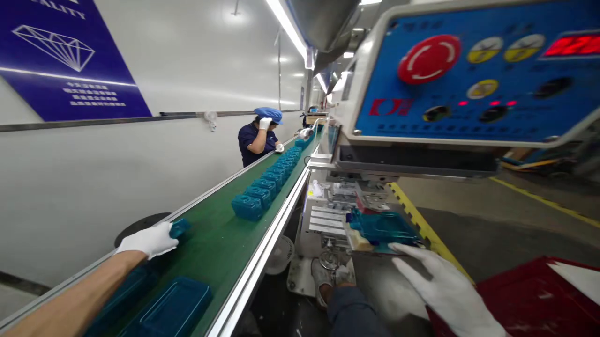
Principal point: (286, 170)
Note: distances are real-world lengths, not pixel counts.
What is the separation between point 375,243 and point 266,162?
974 mm

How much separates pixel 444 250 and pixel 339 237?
1600mm

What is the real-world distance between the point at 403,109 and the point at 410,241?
1.333ft

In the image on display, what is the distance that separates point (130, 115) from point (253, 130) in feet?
2.968

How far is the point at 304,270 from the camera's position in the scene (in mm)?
929

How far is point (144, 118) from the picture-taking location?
45.91 inches

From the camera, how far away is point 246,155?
4.605ft

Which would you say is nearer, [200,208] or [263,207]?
[263,207]

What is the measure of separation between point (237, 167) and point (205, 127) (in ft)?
2.731

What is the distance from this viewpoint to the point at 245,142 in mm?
1217

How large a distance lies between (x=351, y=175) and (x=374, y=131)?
0.281 meters

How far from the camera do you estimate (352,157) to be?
0.251 metres

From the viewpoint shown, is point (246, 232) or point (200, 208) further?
point (200, 208)

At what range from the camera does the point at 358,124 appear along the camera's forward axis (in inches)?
6.97

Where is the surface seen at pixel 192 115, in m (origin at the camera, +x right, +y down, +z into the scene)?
(-0.990, -0.760, 1.531)

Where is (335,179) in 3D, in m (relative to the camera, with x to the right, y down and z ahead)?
(0.169, 0.046, 0.507)

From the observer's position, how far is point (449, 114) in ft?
0.503

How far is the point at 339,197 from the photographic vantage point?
0.583 m

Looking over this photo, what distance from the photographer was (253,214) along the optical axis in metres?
0.526

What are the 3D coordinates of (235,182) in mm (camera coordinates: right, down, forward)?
(-300, 100, 843)
